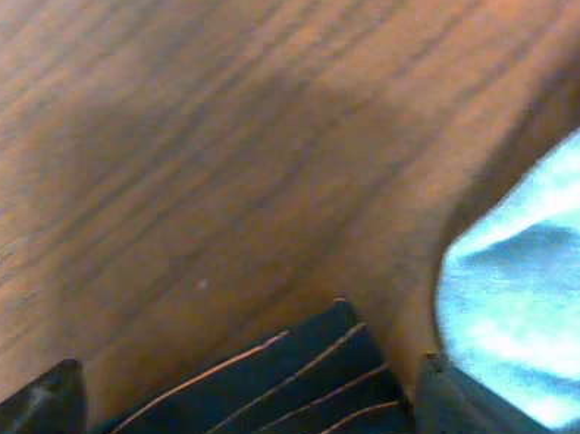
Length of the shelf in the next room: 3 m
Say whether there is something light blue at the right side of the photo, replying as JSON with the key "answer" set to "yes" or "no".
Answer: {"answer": "yes"}
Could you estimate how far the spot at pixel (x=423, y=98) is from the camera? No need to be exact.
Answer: Approx. 11 centimeters
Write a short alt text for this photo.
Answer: A dark item with thin orange-tan lines and a crumpled pale blue item lie on a brown wood-grain surface.
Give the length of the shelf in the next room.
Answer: 3 m
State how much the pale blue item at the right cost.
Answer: Can't tell its price from the photo.
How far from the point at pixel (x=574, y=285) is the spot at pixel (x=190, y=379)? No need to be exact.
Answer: Approx. 8 centimeters
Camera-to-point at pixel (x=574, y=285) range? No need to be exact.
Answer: Approx. 10 centimeters
